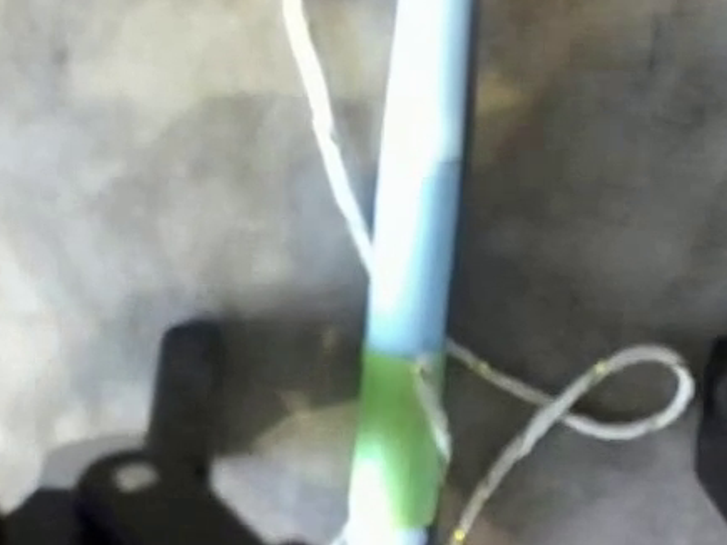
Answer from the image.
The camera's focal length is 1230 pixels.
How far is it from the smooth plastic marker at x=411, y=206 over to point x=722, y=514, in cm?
6 centimeters
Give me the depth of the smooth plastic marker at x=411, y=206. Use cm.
15 centimeters
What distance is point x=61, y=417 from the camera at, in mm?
164 millimeters
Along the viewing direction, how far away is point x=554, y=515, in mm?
177 millimeters
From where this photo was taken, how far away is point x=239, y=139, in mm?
154 millimeters
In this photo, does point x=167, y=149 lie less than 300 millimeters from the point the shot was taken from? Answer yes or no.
yes
